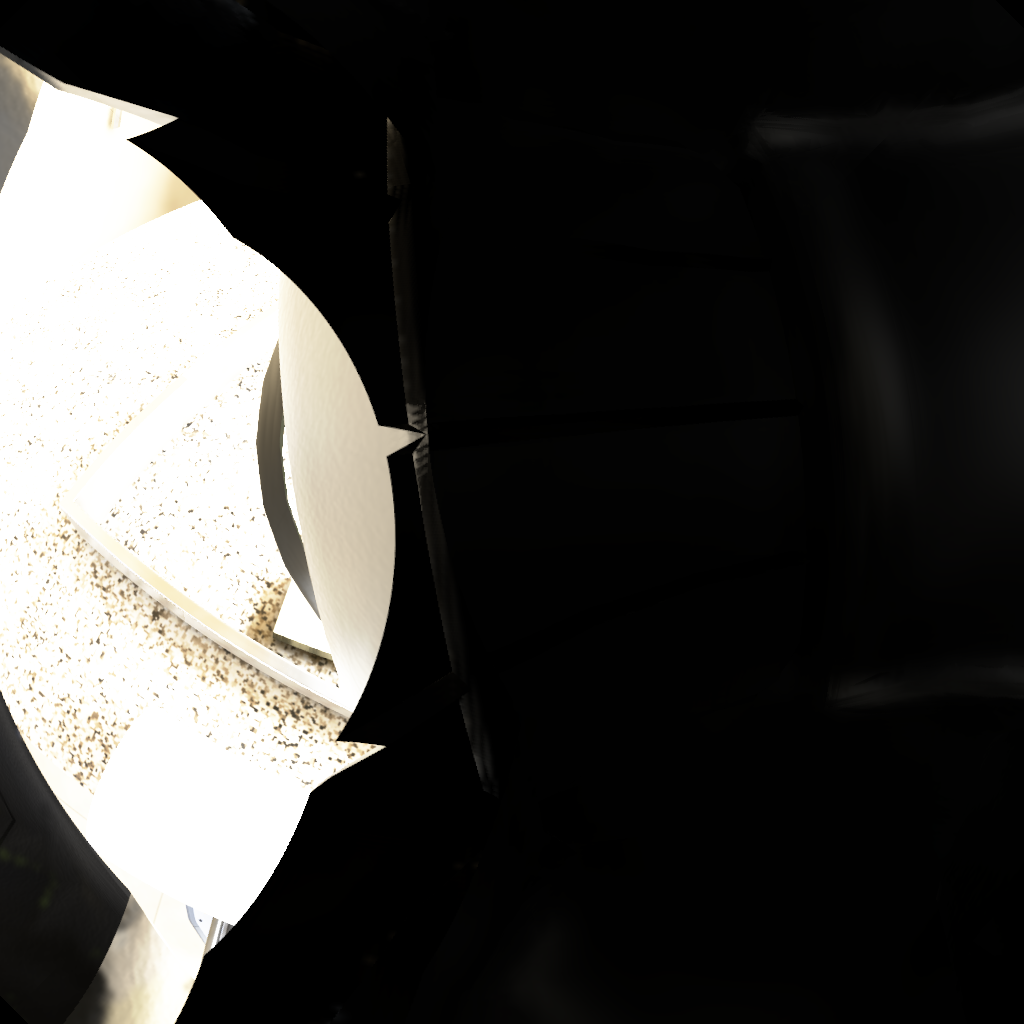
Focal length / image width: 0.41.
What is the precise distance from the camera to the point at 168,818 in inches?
5.10

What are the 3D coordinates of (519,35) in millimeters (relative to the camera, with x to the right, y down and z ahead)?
(0, -30, 14)

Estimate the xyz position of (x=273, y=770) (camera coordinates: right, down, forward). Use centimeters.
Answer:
(-19.2, 20.8, 25.9)

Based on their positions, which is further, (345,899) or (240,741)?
(240,741)

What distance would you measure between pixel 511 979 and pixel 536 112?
0.181 feet

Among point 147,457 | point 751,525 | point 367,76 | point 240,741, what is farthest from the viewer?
point 147,457

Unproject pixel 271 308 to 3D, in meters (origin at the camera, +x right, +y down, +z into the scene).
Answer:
(-0.265, -0.224, 0.379)

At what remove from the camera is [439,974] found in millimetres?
10

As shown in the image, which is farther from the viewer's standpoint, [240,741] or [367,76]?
[240,741]

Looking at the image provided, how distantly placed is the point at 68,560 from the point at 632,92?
44.3 cm

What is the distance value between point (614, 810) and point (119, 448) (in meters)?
0.397

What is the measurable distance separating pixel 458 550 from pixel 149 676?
1.241 feet

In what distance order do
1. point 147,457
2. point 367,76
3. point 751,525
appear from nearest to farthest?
point 367,76 < point 751,525 < point 147,457

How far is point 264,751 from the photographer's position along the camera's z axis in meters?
0.263

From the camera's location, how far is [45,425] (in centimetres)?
23.1

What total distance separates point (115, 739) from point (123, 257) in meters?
0.598

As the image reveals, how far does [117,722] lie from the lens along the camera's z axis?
0.653 feet

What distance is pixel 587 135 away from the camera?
2.6 centimetres

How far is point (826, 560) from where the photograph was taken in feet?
0.092

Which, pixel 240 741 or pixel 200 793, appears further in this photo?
pixel 240 741

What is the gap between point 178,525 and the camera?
0.975 ft

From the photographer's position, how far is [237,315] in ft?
1.364
